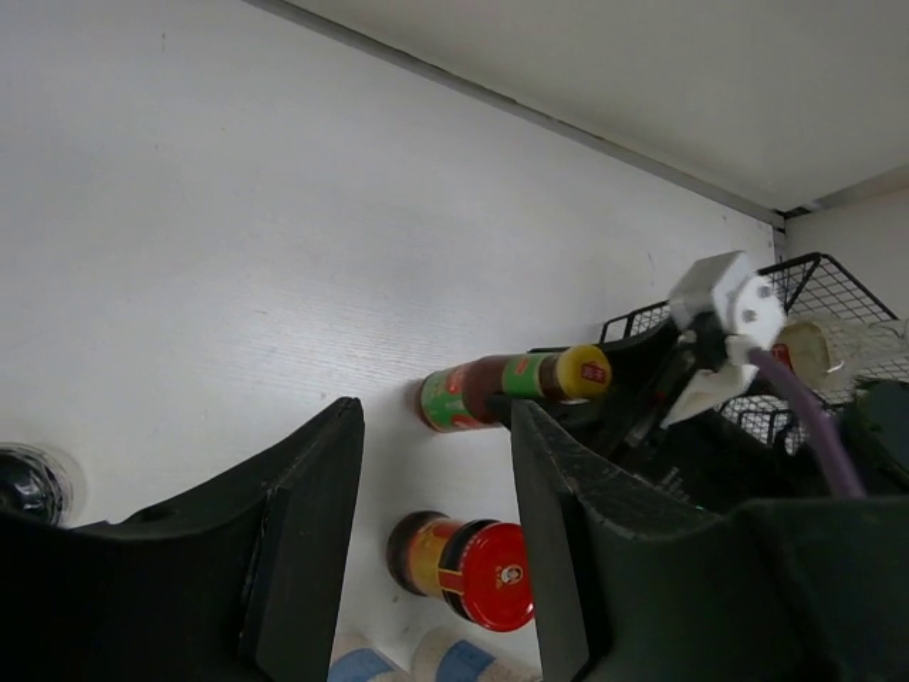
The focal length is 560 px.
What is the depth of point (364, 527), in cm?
44.2
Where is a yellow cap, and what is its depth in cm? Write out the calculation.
Position in the image: (583, 368)
Edge pixels: (556, 372), (611, 372)
Size in the image = 611 - 556 = 55 px
True size ≈ 3.2 cm
Distance = focal length × true size / size in the image = 560 × 3.2 / 55 = 32.6 cm
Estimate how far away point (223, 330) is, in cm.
41.9
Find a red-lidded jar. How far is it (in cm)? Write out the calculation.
Position in the image: (469, 564)
Edge pixels: (455, 611), (468, 522)
Size in the image = √((468 - 455)² + (611 - 522)²) = 90 px
True size ≈ 5.4 cm
Distance = focal length × true size / size in the image = 560 × 5.4 / 90 = 33.6 cm
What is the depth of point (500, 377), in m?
0.369
